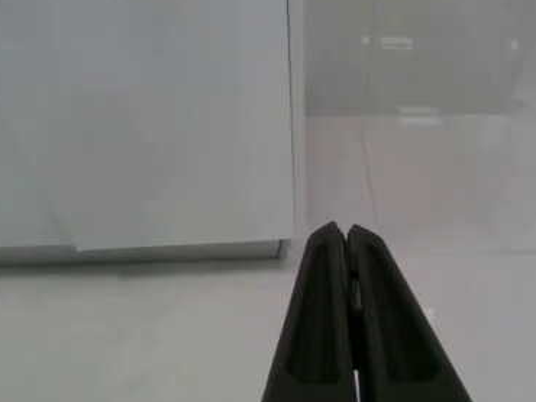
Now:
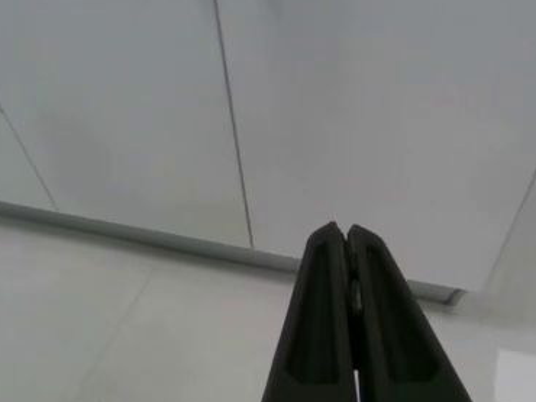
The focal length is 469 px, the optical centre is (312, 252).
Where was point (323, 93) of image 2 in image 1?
[93, 85]
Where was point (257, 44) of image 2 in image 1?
[11, 48]
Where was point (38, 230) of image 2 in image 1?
out of view
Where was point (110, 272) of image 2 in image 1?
out of view
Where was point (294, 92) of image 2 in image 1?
[66, 89]
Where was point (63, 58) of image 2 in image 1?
out of view
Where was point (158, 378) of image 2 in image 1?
[16, 397]
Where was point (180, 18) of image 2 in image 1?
out of view
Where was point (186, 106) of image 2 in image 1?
out of view
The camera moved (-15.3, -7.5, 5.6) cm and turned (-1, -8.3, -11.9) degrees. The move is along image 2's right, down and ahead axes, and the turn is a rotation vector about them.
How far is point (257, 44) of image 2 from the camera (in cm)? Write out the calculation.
In image 1: (11, 48)
Lens distortion: too large to triangulate
Estimated depth: about 52.1 cm
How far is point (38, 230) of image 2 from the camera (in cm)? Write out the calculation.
In image 1: out of view, so can't triangulate
Estimated depth: about 96.8 cm
